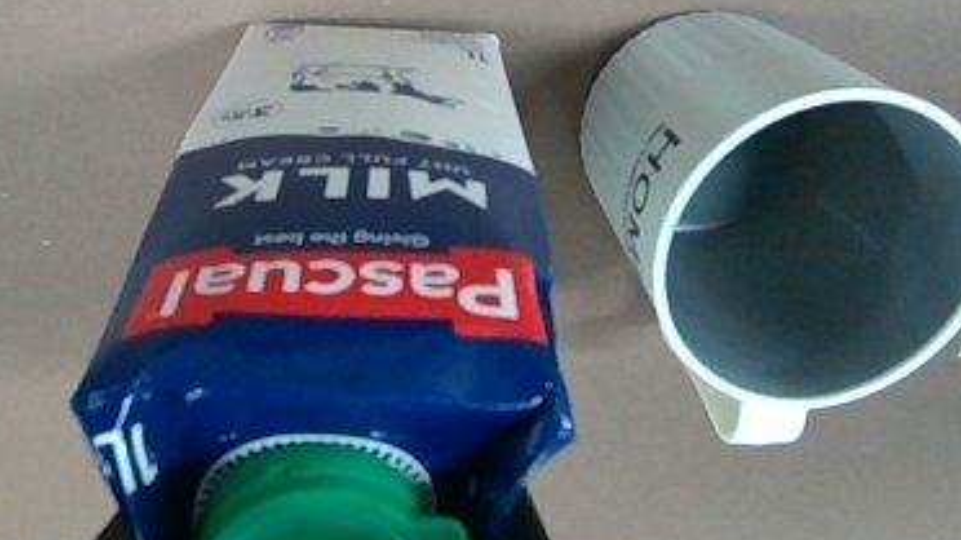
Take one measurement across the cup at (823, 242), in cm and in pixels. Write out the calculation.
True size ≈ 11.4 cm
Edges: (696, 14), (900, 379)
Size in the image = √((900 − 696)² + (379 − 14)²) = 418 px
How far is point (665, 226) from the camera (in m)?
0.229
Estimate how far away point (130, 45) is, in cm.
30.4
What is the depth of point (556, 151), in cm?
32.1
